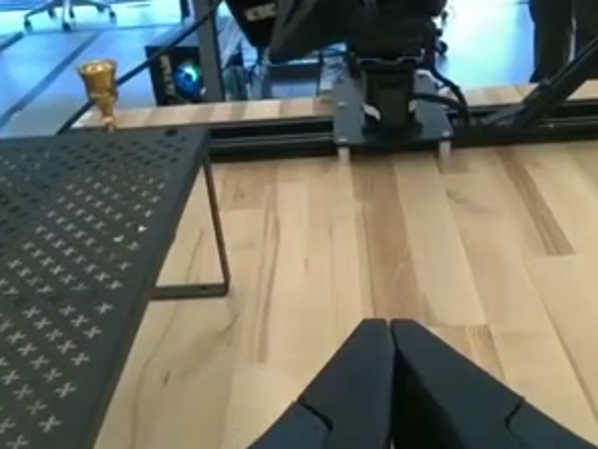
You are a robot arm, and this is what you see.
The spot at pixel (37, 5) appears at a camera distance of 473.3 cm.
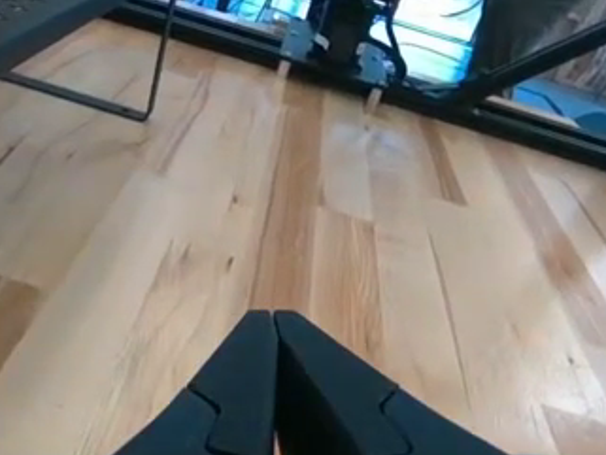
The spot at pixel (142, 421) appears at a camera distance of 26.1 cm.
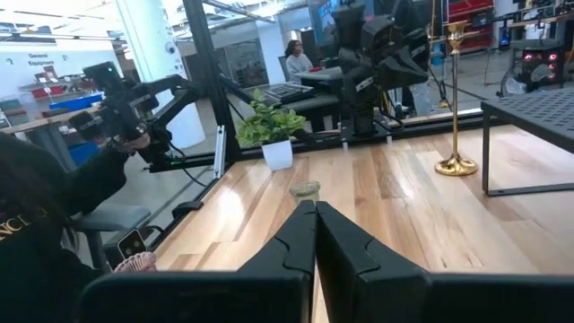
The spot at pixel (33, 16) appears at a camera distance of 294.5 cm.
